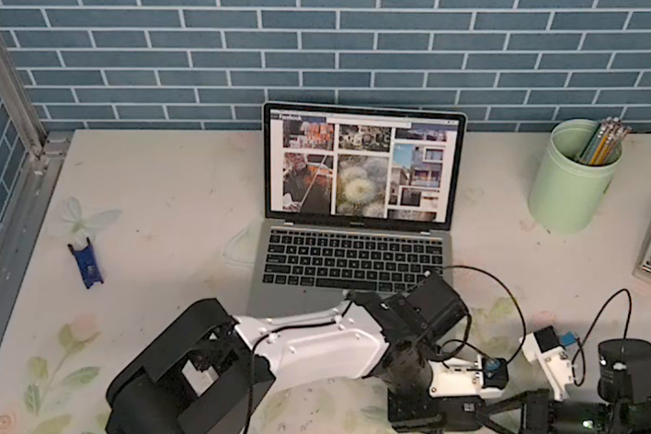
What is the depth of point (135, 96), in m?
1.196
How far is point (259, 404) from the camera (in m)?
0.515
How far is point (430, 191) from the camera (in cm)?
105.5
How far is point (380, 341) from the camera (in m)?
0.654
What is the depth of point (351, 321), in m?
0.657
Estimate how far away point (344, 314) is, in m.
0.643
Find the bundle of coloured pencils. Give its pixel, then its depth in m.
(603, 145), 1.005 m
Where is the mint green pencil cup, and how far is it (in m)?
(567, 195), 1.055 m
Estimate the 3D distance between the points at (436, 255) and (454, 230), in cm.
6.4
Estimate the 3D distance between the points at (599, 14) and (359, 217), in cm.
49.9
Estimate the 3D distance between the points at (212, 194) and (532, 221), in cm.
53.6
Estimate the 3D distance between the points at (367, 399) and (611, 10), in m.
0.708
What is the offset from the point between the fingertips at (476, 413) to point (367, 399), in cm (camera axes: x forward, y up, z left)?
7.1, -0.4, 13.4
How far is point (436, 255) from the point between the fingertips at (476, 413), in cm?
27.4
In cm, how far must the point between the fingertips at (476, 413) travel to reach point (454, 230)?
32.7
